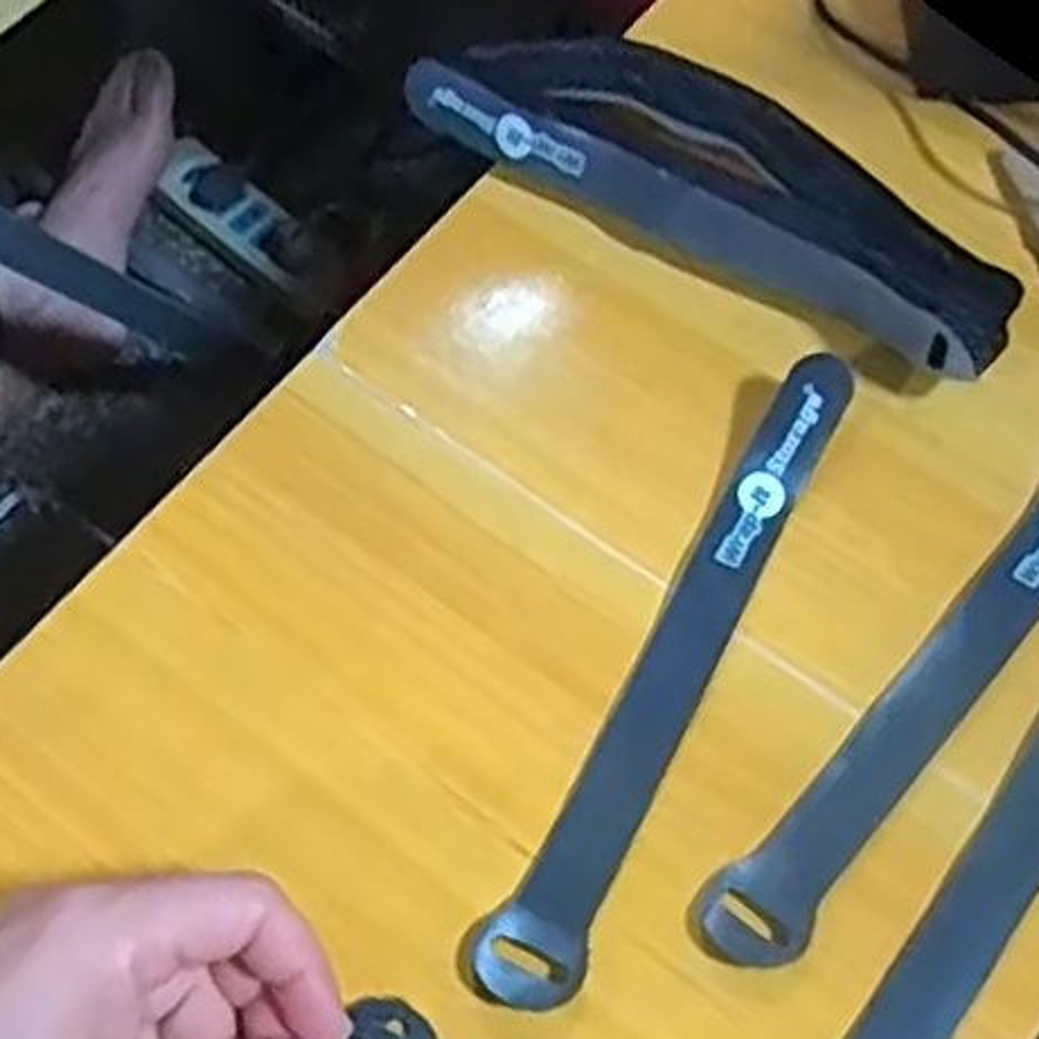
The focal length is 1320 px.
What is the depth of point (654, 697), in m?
0.352
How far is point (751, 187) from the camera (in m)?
0.406
